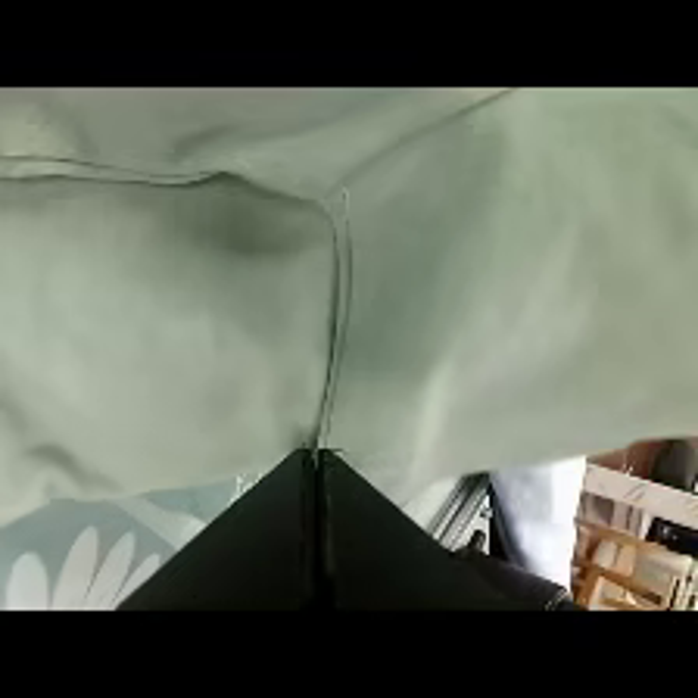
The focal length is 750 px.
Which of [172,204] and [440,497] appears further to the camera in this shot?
[440,497]

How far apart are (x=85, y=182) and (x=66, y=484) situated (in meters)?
0.091

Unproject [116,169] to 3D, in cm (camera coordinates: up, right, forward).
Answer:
(5.4, -5.9, 21.1)

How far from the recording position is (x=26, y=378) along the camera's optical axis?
0.208 m

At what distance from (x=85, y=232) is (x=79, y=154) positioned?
2.1 cm

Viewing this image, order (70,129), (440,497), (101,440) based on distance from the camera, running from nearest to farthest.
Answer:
(70,129) → (101,440) → (440,497)

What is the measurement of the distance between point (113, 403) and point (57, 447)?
0.86 inches

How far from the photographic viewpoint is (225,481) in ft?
0.947

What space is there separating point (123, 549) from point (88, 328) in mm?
83

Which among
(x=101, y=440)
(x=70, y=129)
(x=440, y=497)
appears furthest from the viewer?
(x=440, y=497)

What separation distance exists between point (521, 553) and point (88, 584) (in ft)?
1.410

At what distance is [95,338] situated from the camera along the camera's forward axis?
0.222 metres

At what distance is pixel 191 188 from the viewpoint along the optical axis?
234 mm

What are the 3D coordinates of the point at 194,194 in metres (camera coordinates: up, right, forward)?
(0.052, -0.041, 0.235)

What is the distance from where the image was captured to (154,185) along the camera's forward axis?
22.2cm

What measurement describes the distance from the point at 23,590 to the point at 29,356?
0.240 ft

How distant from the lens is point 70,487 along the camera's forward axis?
0.752ft

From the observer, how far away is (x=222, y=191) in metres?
0.245

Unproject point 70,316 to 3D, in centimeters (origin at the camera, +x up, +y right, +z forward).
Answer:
(1.3, -7.3, 21.3)

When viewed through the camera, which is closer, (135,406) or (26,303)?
(26,303)

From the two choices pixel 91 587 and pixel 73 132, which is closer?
pixel 73 132

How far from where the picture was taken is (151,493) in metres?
0.259

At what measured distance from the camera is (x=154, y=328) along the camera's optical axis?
237mm
